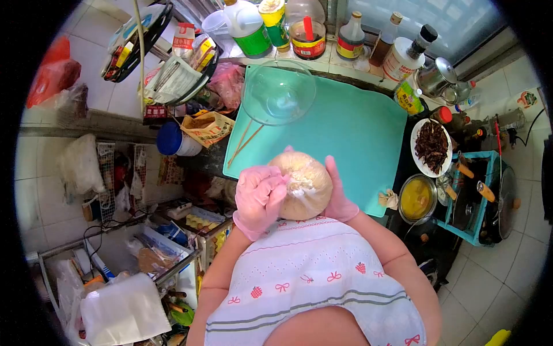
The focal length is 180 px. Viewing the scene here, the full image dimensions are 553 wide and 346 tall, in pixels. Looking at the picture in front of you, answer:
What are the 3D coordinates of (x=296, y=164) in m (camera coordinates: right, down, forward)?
(0.017, -0.027, 0.303)

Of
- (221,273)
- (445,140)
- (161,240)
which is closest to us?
(221,273)

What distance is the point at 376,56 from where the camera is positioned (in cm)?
44.1

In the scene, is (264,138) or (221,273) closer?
(221,273)

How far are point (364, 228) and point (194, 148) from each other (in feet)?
2.282

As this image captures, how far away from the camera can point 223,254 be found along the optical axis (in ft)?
1.069

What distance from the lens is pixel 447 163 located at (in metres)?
0.484

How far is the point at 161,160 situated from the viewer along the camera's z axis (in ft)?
2.982

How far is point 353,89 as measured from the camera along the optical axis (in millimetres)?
603

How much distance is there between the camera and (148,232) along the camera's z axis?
26.12 inches

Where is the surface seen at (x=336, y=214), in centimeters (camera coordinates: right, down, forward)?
(10.1, 7.1, 34.9)

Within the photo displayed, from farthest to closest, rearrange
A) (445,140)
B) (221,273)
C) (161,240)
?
(161,240) > (445,140) > (221,273)

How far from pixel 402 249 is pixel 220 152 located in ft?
2.405

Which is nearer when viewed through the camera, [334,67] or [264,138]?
[334,67]

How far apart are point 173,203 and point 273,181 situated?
84.3cm

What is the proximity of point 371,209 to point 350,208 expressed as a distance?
357mm

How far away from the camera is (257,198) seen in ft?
0.895

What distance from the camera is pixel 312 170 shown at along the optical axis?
296 mm

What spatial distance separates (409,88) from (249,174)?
57.6 cm

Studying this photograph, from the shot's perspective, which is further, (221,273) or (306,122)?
(306,122)

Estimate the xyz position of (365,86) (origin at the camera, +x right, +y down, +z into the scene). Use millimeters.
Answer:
(310, -366, 581)

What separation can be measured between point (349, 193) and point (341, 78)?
0.445 meters

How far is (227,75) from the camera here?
58.1 centimetres
